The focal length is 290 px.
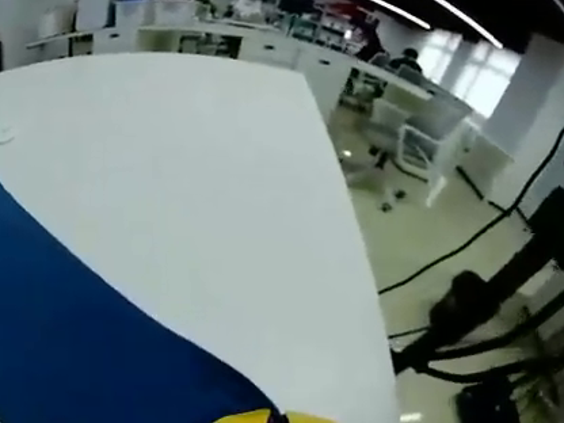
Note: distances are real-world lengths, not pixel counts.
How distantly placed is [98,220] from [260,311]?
0.463ft

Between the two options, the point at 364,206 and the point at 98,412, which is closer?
the point at 98,412

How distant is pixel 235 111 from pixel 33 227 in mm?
319

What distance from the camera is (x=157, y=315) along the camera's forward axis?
0.143 metres

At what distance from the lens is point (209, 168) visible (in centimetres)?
27.3

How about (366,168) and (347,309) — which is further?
(366,168)

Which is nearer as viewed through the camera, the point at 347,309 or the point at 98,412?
the point at 98,412

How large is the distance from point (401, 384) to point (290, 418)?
3.801 ft

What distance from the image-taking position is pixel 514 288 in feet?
0.854

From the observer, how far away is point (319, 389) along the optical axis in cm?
13.4

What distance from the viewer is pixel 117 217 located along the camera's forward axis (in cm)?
19.4

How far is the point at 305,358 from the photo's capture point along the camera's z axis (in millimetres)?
148

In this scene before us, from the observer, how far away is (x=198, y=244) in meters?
0.195

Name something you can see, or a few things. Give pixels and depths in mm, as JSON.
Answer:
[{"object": "long blue fabric sleeve", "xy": [50, 336], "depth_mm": 103}]

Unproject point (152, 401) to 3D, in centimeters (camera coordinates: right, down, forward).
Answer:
(-5.9, 8.2, 9.8)

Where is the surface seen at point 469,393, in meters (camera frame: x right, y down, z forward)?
(0.931, 0.802, 0.954)

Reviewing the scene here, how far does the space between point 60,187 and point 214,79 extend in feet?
1.376

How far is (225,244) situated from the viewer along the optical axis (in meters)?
0.202
